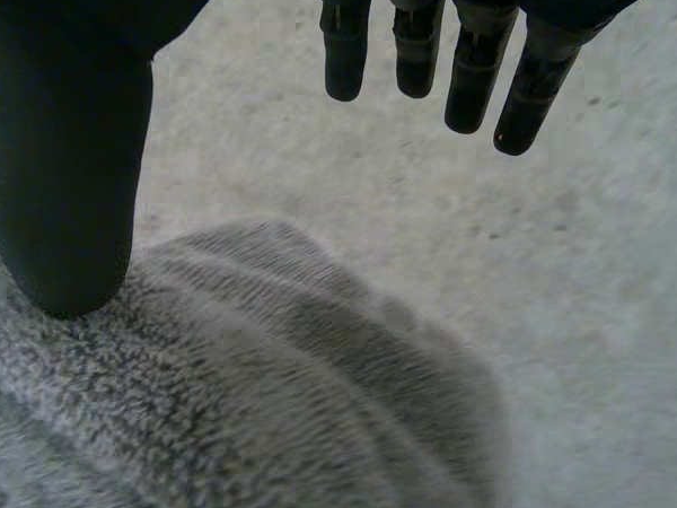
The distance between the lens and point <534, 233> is 53 centimeters.
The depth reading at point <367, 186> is 55 centimeters.
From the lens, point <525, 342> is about 56 centimeters away.
